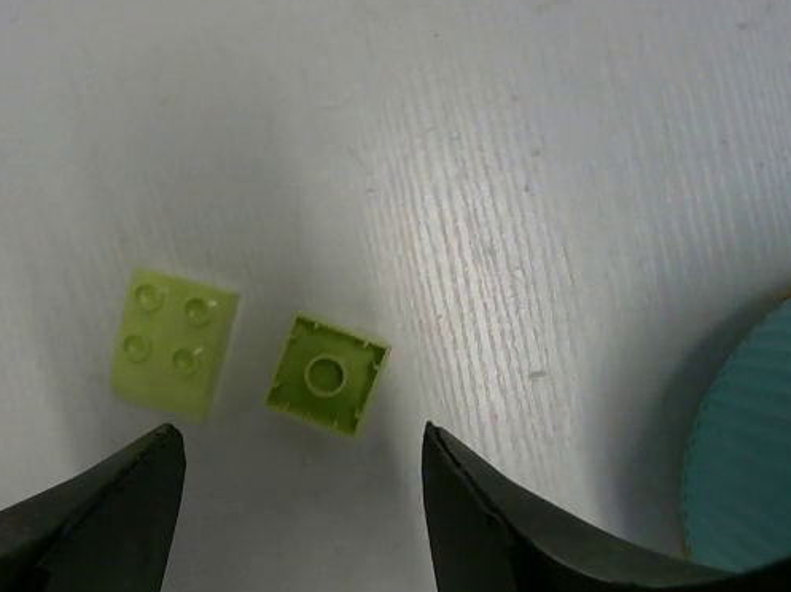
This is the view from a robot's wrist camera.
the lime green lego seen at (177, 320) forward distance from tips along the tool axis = 0.054 m
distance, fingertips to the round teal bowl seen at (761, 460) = 0.112 m
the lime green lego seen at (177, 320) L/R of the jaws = left
